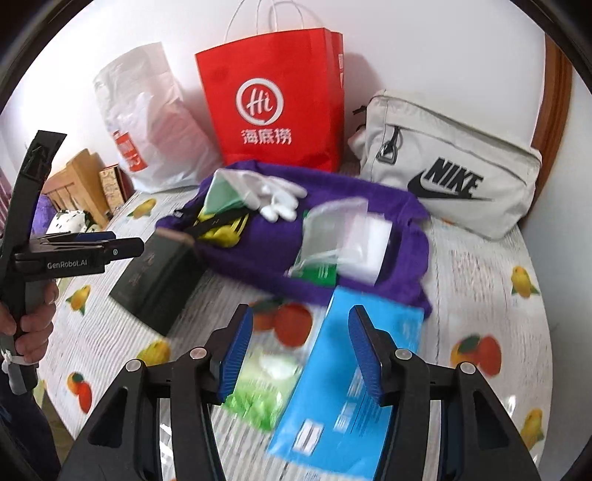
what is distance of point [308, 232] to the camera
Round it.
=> approximately 31 cm
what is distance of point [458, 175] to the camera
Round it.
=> approximately 26 cm
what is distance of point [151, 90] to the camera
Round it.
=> approximately 25 cm
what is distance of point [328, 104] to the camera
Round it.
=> approximately 29 cm
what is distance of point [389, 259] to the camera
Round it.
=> approximately 27 cm
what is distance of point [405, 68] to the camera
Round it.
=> approximately 29 cm
